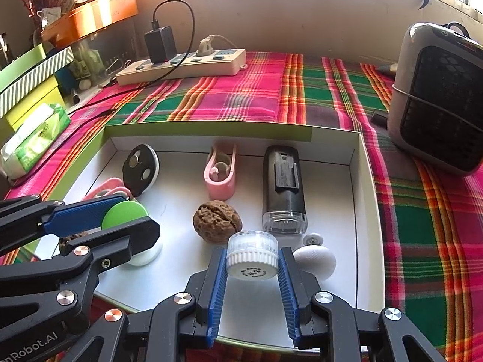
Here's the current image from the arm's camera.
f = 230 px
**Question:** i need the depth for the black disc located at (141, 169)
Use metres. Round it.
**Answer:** around 0.17 metres

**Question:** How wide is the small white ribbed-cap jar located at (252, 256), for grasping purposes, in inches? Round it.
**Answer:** around 1 inch

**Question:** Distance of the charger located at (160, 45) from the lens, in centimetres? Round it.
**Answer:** around 32 centimetres

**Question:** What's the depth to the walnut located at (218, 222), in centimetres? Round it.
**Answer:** around 13 centimetres

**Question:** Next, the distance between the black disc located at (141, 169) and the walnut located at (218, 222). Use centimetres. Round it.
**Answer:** around 9 centimetres

